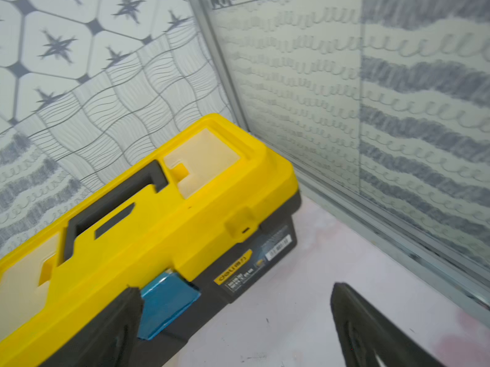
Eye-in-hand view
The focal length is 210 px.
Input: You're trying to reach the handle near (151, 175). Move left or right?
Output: Left.
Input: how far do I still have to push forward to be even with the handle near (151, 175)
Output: 15.0 centimetres.
